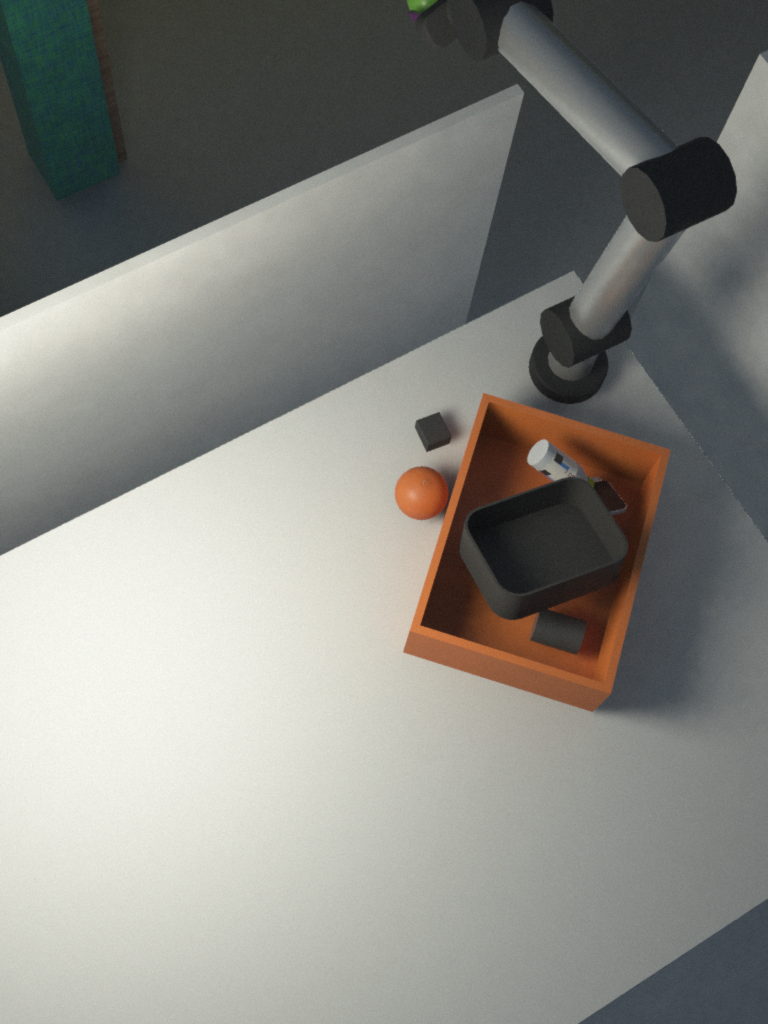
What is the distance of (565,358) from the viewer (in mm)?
2070

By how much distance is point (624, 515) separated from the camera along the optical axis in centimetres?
213.2

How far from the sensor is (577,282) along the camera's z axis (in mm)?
2284

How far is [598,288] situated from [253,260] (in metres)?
0.594

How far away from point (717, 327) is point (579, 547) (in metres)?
0.663

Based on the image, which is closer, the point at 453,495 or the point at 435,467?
the point at 453,495

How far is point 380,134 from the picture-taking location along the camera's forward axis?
3.458m

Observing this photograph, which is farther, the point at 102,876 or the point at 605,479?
the point at 605,479

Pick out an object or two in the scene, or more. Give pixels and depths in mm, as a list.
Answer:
- block [433, 432]: 2133 mm
- bottle [555, 462]: 2022 mm

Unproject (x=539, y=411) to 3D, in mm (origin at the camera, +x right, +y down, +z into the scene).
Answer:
(239, -155, 2057)

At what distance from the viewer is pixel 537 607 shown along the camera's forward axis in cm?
192.4

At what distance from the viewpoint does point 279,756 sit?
196.0cm

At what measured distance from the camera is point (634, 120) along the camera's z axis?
1674 millimetres

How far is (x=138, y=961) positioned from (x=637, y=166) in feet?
4.090

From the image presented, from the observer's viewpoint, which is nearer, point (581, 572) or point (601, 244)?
point (581, 572)

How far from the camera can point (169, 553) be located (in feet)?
6.761

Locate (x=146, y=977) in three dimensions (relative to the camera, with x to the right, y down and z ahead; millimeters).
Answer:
(-327, 640, 1840)

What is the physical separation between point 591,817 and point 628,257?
2.647ft
